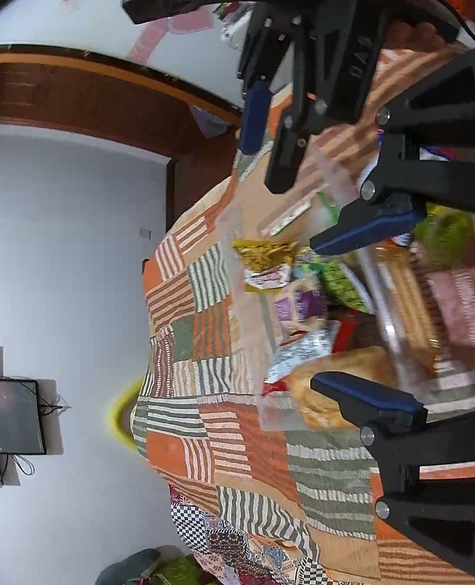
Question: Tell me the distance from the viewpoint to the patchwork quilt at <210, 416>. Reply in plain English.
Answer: Relative to the camera, the patchwork quilt at <210, 416> sits at a depth of 0.522 metres.

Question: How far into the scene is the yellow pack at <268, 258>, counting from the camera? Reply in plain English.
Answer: Measured from the camera, the yellow pack at <268, 258> is 0.265 metres away.

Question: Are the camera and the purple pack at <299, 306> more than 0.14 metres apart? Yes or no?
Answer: yes

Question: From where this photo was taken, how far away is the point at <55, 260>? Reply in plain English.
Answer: From the viewpoint of this photo, the point at <55, 260> is 1.354 metres away.

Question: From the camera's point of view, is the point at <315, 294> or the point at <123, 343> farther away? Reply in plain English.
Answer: Of the point at <123, 343> and the point at <315, 294>, the camera is farther from the point at <123, 343>.

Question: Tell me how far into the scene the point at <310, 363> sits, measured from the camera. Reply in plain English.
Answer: The estimated depth of the point at <310, 363> from the camera is 0.179 metres.

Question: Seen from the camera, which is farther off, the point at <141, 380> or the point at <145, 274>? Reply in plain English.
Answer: Comparing the point at <141, 380> with the point at <145, 274>, the object at greater depth is the point at <141, 380>.

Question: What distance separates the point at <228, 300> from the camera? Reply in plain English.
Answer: The image puts the point at <228, 300> at a depth of 0.536 metres.

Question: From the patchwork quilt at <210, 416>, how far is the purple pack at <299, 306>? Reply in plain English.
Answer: The estimated distance from the purple pack at <299, 306> to the patchwork quilt at <210, 416> is 0.416 metres.

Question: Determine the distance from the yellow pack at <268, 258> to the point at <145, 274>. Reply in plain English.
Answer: The segment joining the yellow pack at <268, 258> and the point at <145, 274> has a length of 0.589 metres.

